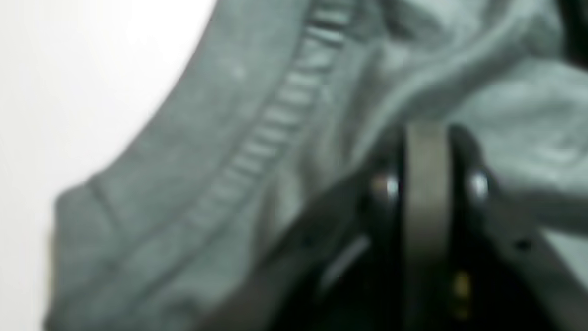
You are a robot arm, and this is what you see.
[request] How much deeper does the spot at pixel column 185, row 36 sit in the image than the spot at pixel column 509, row 232? Roughly is fine.
[reply] Around 73 millimeters
[request] Give an estimate of the distance between the spot at pixel column 82, row 140 and the spot at pixel column 40, row 35. Roughly is fine.
[reply] Around 32 millimeters
[request] Estimate, in the real 3D scene, the distance from the spot at pixel column 153, row 58 to the spot at pixel column 146, row 61. Roughly is fine.
[reply] Around 2 millimeters
[request] Quick one: depth of the spot at pixel column 83, row 12? Roughly is fine.
[reply] Around 162 millimeters
[request] From the spot at pixel column 83, row 12, how far is the spot at pixel column 185, row 36? Roughly is fine.
[reply] Around 28 millimeters
[request] Is the gap between the camera and the spot at pixel column 146, row 61 smaller than 100 millimeters? (yes/no)
[reply] No
